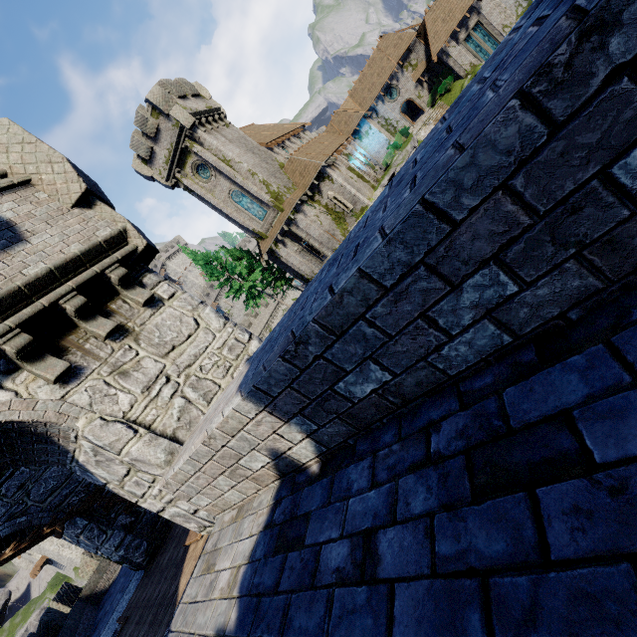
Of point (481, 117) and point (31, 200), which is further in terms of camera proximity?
point (31, 200)

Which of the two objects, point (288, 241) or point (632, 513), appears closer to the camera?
point (632, 513)

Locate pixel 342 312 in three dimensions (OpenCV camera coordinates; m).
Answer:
(0.15, -0.04, 1.92)

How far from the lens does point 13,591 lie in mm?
65938

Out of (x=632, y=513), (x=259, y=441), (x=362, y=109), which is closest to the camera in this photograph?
(x=632, y=513)

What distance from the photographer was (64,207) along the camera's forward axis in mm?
6078

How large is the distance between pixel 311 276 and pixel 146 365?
27973mm

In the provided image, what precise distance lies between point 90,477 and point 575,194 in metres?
7.63

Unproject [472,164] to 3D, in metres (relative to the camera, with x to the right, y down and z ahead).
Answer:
(0.63, -0.63, 1.31)

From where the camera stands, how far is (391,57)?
123 feet

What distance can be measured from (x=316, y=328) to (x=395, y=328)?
50 cm

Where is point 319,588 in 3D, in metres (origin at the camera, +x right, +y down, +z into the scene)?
(0.01, 1.72, 2.03)

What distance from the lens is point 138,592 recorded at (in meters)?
8.96

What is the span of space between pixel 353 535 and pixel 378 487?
0.34 m

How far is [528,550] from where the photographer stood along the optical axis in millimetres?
1192

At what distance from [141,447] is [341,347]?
4.17 meters

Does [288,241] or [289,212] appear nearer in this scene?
[289,212]

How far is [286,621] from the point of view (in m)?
2.14

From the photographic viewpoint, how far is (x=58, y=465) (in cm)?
568

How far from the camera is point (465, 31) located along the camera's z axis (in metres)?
32.5

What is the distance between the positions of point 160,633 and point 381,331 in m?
7.13

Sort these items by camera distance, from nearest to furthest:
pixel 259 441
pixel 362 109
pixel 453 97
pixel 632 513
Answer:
pixel 632 513 → pixel 259 441 → pixel 453 97 → pixel 362 109

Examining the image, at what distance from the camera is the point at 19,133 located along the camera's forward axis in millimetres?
5930
